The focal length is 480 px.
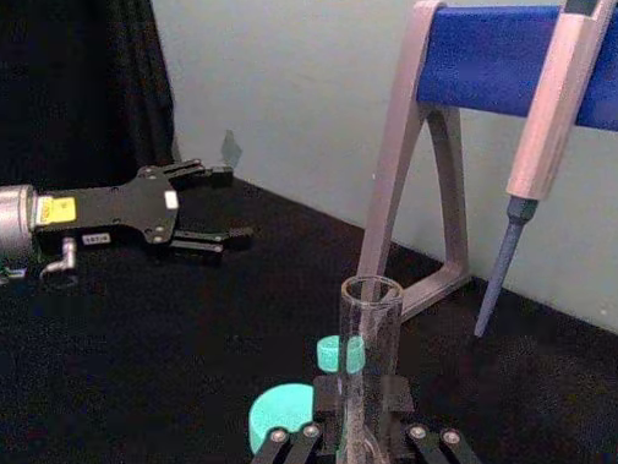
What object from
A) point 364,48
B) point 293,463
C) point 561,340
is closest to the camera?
point 293,463

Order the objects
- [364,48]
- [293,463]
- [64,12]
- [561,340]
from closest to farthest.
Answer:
[293,463]
[561,340]
[364,48]
[64,12]

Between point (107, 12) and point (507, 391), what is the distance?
0.874 meters

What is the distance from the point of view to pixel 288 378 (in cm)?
38.6

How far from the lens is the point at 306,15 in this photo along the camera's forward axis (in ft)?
1.985

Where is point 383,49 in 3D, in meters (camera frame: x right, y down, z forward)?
(0.083, -0.202, 0.531)

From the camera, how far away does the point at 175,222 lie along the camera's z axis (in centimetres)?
36.3

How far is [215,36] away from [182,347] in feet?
1.759

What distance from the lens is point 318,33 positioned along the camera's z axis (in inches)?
23.62

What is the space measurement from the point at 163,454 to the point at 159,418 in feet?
0.116

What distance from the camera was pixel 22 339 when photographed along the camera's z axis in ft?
1.477

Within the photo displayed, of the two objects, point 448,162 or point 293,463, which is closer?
point 293,463

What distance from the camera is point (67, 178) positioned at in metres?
0.923

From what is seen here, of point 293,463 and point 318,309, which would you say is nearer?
point 293,463

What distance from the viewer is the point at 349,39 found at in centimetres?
56.4

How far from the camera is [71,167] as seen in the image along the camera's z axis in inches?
36.30

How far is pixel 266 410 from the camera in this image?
18.9 centimetres

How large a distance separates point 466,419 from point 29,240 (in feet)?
1.073

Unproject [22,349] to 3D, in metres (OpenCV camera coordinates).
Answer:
(-0.252, 0.104, 0.437)

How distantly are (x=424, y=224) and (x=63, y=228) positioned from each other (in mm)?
375

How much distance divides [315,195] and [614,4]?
490mm

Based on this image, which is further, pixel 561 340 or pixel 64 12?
pixel 64 12

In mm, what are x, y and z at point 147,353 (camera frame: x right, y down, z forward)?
(-139, 105, 424)
